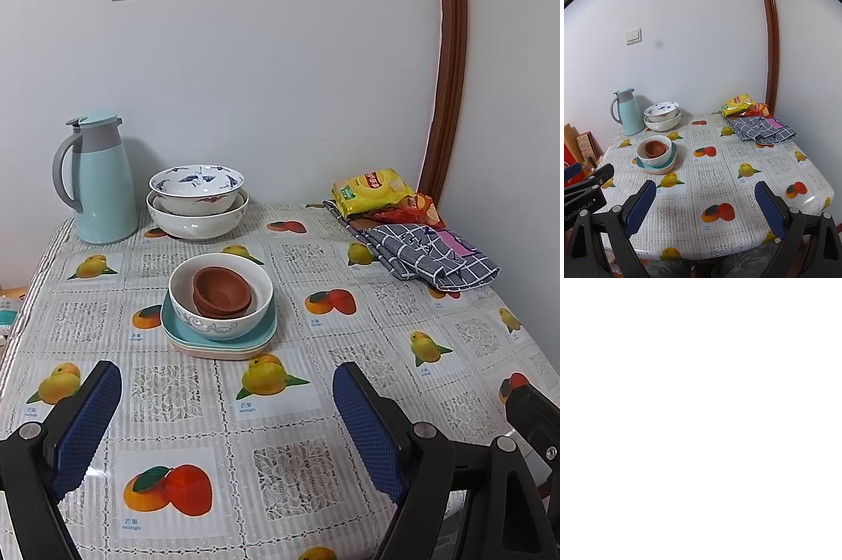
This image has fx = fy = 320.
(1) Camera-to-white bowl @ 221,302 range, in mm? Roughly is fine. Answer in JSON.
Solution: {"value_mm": 387}
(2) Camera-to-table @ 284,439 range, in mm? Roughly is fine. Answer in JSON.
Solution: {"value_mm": 299}
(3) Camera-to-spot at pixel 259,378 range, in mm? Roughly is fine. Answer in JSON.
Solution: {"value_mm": 357}
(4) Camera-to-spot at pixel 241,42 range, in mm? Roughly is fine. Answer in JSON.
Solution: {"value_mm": 520}
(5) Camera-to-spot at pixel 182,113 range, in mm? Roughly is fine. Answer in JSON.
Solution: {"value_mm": 572}
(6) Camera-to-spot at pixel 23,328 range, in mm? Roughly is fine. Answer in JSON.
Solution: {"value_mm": 337}
